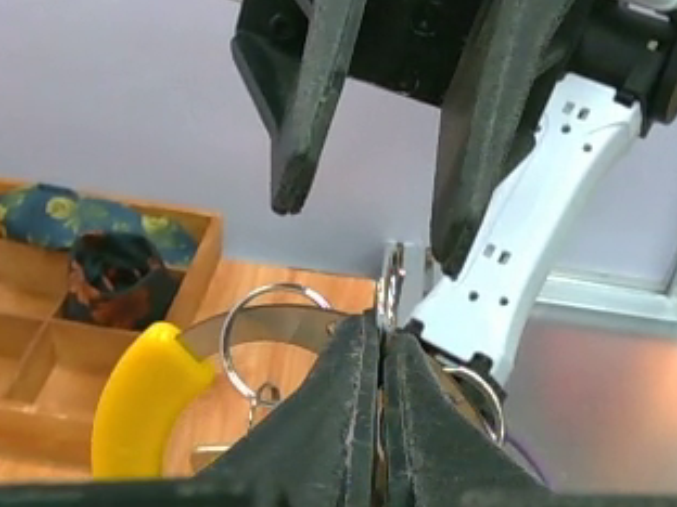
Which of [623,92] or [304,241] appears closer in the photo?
[623,92]

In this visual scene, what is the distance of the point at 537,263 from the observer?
51.0 cm

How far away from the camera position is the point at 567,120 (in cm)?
52.1

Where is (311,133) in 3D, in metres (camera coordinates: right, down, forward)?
(-0.004, -0.019, 0.132)

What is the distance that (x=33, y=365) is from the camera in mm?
638

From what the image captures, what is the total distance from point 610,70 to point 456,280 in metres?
0.163

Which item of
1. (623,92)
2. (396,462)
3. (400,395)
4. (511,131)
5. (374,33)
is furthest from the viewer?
(623,92)

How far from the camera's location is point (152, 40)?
2.461 feet

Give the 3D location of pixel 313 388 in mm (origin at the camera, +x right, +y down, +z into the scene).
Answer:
(-3, 18, 113)

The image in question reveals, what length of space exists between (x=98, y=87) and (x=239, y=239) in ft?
0.652

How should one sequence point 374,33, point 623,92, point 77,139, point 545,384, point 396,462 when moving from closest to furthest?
1. point 396,462
2. point 374,33
3. point 623,92
4. point 545,384
5. point 77,139

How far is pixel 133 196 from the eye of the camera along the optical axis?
846 mm

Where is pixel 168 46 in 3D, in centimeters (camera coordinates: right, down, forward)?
(-14.9, -18.3, 75.3)

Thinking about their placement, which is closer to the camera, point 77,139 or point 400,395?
point 400,395

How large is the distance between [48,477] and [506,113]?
0.535 metres

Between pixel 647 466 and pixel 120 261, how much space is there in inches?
17.58

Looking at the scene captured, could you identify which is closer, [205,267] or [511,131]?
[511,131]

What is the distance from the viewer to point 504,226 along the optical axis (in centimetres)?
51.7

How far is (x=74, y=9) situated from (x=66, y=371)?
1.028ft

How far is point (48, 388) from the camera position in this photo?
65.0 cm

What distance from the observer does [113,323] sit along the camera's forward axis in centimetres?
64.3

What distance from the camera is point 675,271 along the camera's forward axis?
2.672 feet

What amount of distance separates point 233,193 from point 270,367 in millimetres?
208
